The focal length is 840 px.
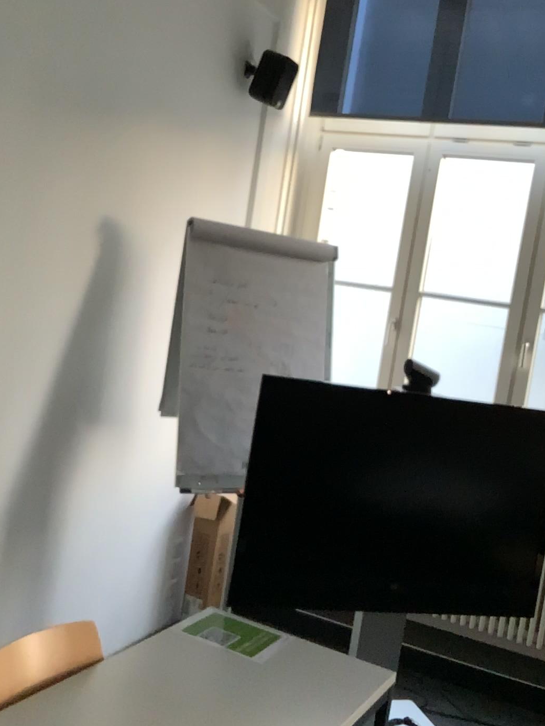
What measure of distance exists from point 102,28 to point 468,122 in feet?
6.19

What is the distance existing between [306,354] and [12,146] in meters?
1.50

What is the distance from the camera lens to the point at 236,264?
11.3 ft

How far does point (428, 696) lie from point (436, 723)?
246mm

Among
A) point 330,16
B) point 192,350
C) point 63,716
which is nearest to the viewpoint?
point 63,716

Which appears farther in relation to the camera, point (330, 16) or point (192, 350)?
point (330, 16)

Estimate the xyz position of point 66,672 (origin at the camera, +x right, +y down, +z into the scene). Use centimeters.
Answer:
(-48, 73, 202)

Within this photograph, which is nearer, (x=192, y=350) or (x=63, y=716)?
(x=63, y=716)

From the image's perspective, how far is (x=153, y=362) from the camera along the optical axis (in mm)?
3650

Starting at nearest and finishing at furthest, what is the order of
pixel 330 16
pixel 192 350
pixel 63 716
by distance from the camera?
pixel 63 716, pixel 192 350, pixel 330 16

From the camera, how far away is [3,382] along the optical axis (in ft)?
9.40

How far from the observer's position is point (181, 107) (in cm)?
353

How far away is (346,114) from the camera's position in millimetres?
4484

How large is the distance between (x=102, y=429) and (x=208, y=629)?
132 centimetres

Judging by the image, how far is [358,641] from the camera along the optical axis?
3135mm

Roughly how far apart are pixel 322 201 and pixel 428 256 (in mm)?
746

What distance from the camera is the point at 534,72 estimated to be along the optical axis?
3.92 metres

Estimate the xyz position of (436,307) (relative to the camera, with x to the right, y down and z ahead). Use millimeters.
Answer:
(868, -294, 4434)

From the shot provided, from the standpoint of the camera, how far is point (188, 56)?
11.6 feet

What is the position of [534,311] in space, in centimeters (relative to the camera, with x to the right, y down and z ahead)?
(132, -26, 420)

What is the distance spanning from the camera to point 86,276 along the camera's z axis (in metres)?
3.19

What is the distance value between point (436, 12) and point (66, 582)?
3.35m
